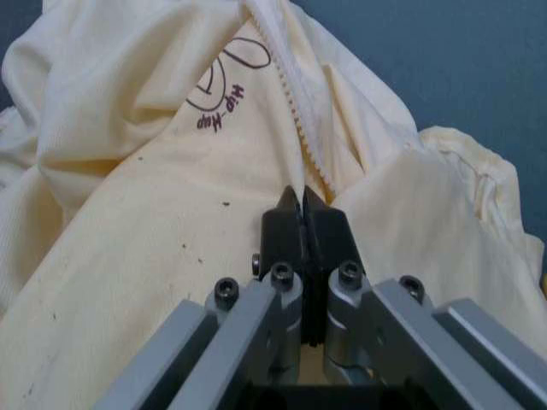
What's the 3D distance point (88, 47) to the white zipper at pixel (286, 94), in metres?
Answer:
roughly 0.113 m
